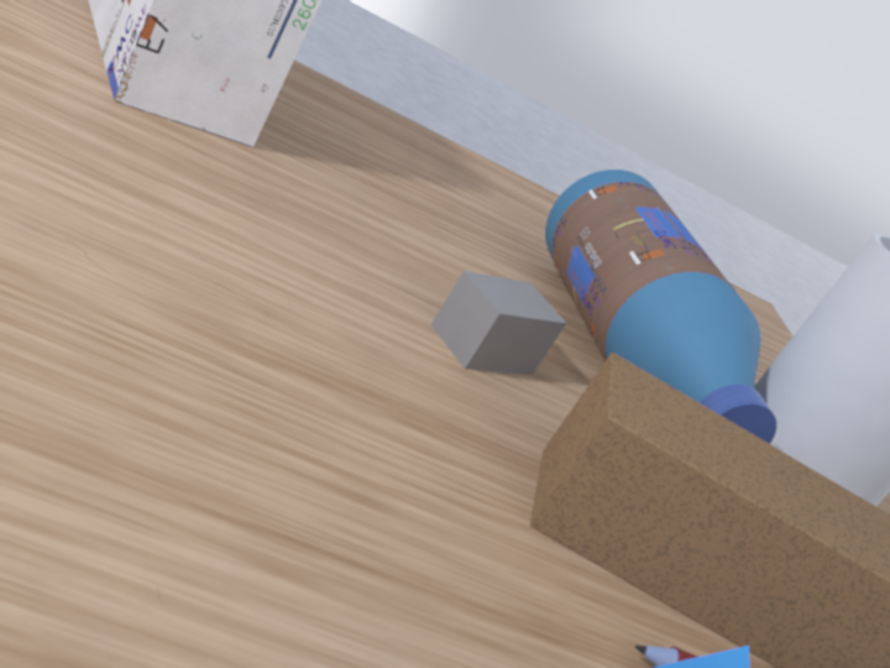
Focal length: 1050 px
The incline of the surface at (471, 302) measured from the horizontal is 90°.
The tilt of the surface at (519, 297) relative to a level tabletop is 0°.
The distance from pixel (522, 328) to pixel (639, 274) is 74 millimetres.
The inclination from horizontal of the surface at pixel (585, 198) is 63°.
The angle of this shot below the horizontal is 24°.
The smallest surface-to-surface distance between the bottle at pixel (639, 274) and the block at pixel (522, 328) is 32 millimetres.
